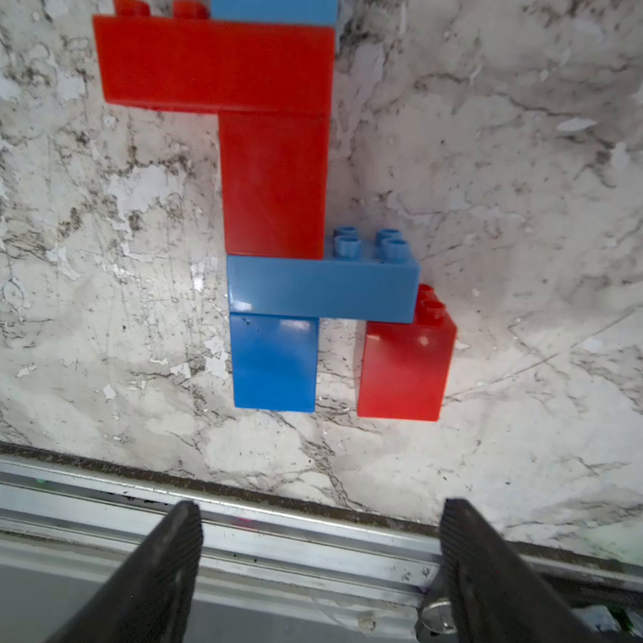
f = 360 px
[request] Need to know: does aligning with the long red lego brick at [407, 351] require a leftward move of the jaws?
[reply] no
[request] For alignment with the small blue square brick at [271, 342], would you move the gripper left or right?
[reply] Going by the photo, left.
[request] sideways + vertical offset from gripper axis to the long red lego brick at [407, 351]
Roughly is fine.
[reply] The gripper should go 0.03 m to the right and 0.02 m up.
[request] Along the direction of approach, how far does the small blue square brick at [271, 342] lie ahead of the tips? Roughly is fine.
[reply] Approximately 0.04 m.
